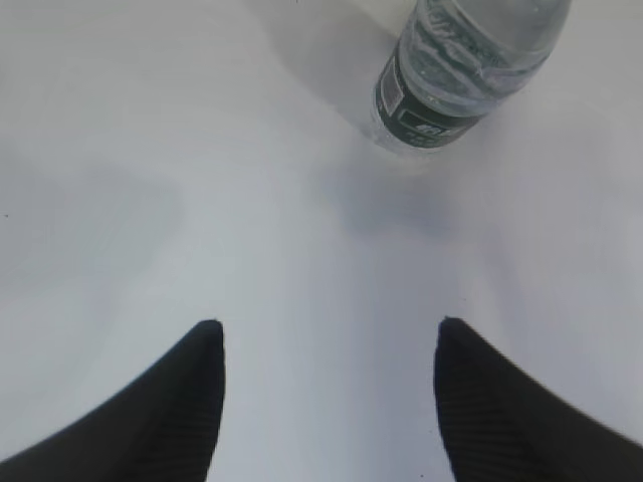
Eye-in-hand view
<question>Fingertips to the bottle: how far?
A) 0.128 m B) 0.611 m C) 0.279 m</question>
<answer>A)</answer>
